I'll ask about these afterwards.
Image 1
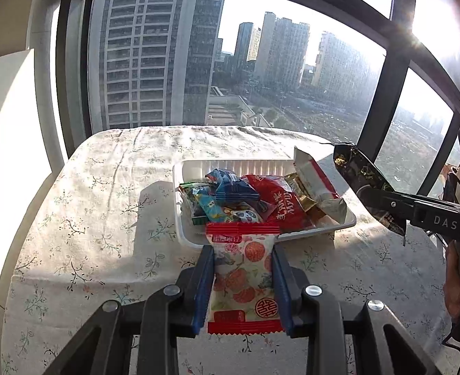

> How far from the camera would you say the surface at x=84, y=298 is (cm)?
17.3
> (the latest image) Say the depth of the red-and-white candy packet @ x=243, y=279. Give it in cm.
10.8
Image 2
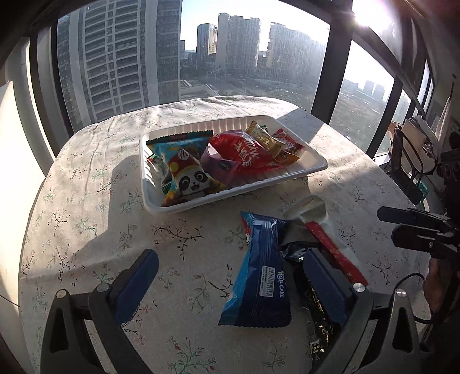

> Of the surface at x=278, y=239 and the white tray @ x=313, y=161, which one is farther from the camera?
white tray @ x=313, y=161
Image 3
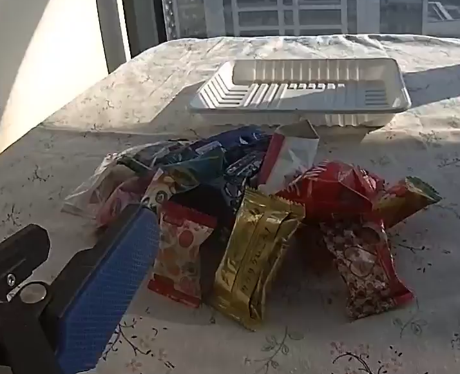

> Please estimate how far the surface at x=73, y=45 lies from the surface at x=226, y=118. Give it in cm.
47.7
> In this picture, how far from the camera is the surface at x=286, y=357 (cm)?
23.0
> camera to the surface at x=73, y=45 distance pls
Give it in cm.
76.6
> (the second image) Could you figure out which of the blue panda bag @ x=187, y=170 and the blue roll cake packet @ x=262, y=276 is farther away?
blue panda bag
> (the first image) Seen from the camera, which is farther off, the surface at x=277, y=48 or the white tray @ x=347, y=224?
surface at x=277, y=48
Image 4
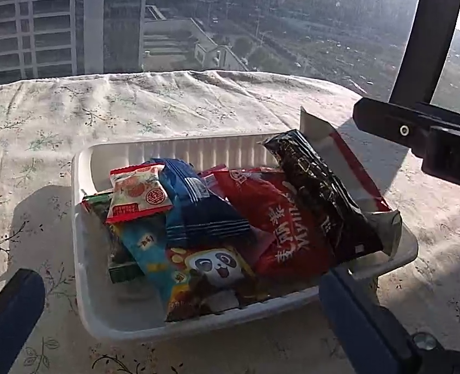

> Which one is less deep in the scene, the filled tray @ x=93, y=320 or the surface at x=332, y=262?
filled tray @ x=93, y=320
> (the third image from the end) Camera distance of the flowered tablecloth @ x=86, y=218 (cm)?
18.4
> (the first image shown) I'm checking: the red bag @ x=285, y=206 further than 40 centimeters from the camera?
Nope
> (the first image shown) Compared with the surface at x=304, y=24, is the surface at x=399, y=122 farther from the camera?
Yep
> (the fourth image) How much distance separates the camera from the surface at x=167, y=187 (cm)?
23.2
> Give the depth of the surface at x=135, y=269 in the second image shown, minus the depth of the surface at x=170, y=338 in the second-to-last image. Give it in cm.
-17.7
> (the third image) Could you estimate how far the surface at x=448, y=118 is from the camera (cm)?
43.3
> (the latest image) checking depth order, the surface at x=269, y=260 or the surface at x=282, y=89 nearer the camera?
surface at x=269, y=260
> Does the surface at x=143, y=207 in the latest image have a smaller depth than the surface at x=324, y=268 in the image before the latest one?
Yep
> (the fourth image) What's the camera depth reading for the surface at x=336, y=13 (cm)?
62.2
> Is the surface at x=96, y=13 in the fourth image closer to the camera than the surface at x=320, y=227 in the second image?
Nope
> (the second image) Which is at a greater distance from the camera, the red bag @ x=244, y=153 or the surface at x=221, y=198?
red bag @ x=244, y=153
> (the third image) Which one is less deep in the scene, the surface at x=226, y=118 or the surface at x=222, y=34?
surface at x=226, y=118
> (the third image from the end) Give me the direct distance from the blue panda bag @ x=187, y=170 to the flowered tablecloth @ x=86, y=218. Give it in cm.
16.6
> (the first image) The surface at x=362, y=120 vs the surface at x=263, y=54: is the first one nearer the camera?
Nope
